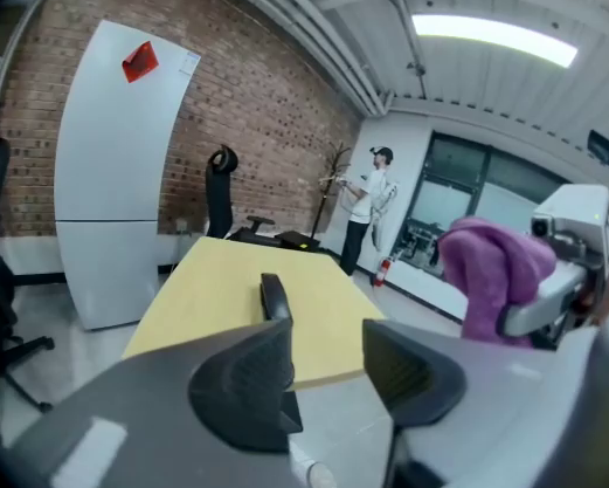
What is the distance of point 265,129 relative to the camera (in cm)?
149.5

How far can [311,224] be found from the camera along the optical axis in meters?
2.702

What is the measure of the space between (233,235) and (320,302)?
1.056 meters

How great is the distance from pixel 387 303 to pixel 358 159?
88.94 inches

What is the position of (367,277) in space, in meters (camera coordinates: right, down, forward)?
(0.966, 0.532, 2.592)

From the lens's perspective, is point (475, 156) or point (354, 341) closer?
point (354, 341)

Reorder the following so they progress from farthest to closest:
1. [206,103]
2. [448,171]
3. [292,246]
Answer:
1. [448,171]
2. [292,246]
3. [206,103]

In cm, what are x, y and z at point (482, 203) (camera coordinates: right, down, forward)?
(246.2, -55.6, 171.9)

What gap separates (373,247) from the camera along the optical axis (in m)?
2.619

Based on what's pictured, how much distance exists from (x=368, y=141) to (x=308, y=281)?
2.829m

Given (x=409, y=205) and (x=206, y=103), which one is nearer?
(x=206, y=103)

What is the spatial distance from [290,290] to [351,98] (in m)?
2.825

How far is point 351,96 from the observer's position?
1982mm

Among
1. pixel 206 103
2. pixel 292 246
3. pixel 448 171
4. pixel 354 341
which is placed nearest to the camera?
pixel 354 341

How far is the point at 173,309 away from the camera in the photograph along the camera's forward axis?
1.019 ft

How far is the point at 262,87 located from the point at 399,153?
2.069m

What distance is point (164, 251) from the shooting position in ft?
4.282

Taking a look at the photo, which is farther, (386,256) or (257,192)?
(386,256)

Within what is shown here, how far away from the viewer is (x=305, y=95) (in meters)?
1.580

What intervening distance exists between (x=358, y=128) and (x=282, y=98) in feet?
5.270

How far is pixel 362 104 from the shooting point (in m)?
2.071

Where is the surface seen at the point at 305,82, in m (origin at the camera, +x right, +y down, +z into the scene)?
(-0.033, -1.734, 1.492)

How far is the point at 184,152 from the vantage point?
111.6cm
